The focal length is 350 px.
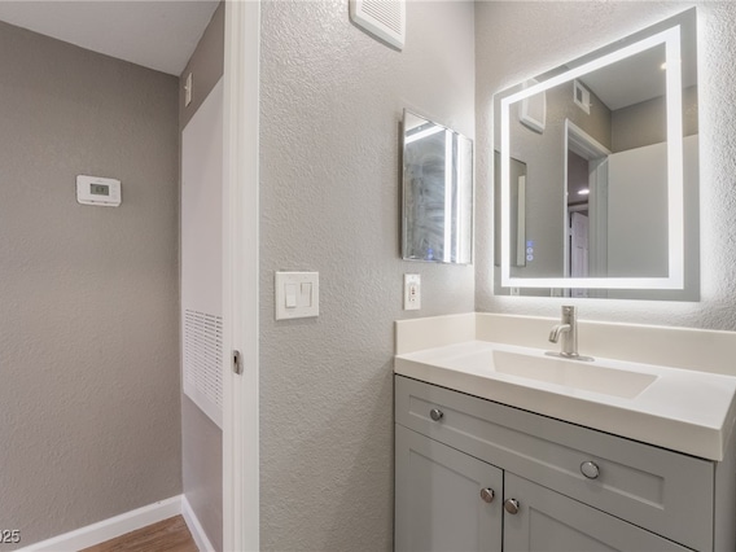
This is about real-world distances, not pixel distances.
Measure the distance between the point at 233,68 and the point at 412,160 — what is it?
2.03 ft

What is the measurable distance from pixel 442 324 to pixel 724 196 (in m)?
0.90

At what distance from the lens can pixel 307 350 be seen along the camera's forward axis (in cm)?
98

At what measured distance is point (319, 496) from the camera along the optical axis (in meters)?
1.01

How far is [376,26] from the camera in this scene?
1.14 m

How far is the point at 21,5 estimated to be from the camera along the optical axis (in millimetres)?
1366

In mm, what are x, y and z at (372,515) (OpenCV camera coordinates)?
(13, 770, 1135)

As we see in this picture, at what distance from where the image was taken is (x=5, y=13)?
1405mm

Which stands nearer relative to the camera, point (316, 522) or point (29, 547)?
point (316, 522)

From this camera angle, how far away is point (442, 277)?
1.39 meters

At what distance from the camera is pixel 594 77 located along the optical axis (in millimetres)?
1266

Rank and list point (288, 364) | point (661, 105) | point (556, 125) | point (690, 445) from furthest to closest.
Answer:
point (556, 125), point (661, 105), point (288, 364), point (690, 445)

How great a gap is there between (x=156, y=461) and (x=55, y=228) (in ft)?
4.09

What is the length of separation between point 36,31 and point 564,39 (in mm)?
2215

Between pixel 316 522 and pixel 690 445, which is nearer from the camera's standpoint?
pixel 690 445

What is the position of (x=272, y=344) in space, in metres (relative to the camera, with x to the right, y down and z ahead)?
(-0.25, 0.18, 0.91)

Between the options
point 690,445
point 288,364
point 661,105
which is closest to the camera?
point 690,445

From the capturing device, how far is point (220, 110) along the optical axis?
1334 millimetres

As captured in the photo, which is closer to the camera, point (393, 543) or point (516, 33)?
point (393, 543)

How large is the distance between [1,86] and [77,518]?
194 centimetres

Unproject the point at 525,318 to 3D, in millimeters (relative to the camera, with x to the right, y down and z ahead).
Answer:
(608, 163, 1378)

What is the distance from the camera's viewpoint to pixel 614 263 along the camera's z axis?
1.21 meters

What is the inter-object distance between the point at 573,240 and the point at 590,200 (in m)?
0.15
